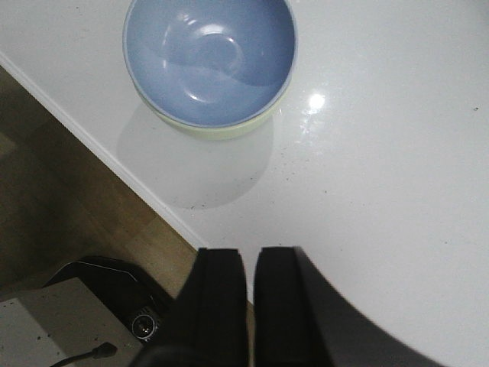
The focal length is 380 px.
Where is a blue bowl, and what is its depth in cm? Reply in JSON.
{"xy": [209, 63], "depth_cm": 35.0}
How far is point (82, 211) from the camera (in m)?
1.134
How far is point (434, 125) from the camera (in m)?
0.357
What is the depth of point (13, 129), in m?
1.229
